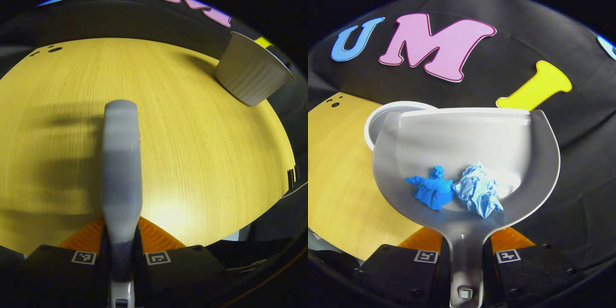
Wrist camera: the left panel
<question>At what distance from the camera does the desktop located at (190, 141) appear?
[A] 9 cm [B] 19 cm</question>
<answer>B</answer>
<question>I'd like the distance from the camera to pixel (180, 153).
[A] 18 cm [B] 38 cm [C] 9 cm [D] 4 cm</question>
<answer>A</answer>
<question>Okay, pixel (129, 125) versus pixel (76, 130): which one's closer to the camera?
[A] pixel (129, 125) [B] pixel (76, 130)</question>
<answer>A</answer>
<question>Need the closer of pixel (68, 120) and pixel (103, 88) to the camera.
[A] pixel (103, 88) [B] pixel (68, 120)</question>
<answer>B</answer>
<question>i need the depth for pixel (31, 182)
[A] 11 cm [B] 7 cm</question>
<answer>A</answer>
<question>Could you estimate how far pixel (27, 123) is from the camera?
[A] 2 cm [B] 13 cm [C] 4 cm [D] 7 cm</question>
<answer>B</answer>
